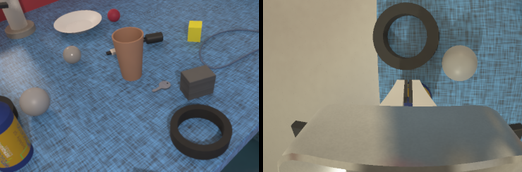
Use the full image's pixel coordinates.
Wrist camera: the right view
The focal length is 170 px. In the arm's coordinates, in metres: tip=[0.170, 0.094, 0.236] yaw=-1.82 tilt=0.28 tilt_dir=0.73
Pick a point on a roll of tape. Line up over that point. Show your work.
Roll of tape: at (384, 28)
Where the gripper would land: (430, 60)
Error right in the picture ≈ -0.078 m
Error up in the picture ≈ 0.054 m
Picture right, in the arm's axes = (cos(yaw), sin(yaw)) = (cos(-1.82), sin(-1.82)) = (-0.247, -0.969)
Picture up, in the arm's axes = (-sin(yaw), cos(yaw)) = (0.969, -0.247)
Move = error right * picture right + error up * picture up = -0.078 * (-0.247, -0.969) + 0.054 * (0.969, -0.247) = (0.072, 0.062) m
New position = tip + move = (0.170, 0.094) + (0.072, 0.062) = (0.242, 0.156) m
Distance to move = sqrt(0.072^2 + 0.062^2) = 0.095 m
Lined up to begin with (within 0.02 m)? 0.095 >= 0.02, so no
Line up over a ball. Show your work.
Ball: at (459, 63)
Where the gripper would land: (430, 60)
Error right in the picture ≈ 0.047 m
Error up in the picture ≈ 0.005 m
Picture right, in the arm's axes = (cos(yaw), sin(yaw)) = (cos(-1.82), sin(-1.82)) = (-0.247, -0.969)
Picture up, in the arm's axes = (-sin(yaw), cos(yaw)) = (0.969, -0.247)
Move = error right * picture right + error up * picture up = 0.047 * (-0.247, -0.969) + 0.005 * (0.969, -0.247) = (-0.007, -0.047) m
New position = tip + move = (0.170, 0.094) + (-0.007, -0.047) = (0.163, 0.047) m
Distance to move = sqrt((-0.007)^2 + (-0.047)^2) = 0.048 m
Lined up to begin with (within 0.02 m)? 0.048 >= 0.02, so no
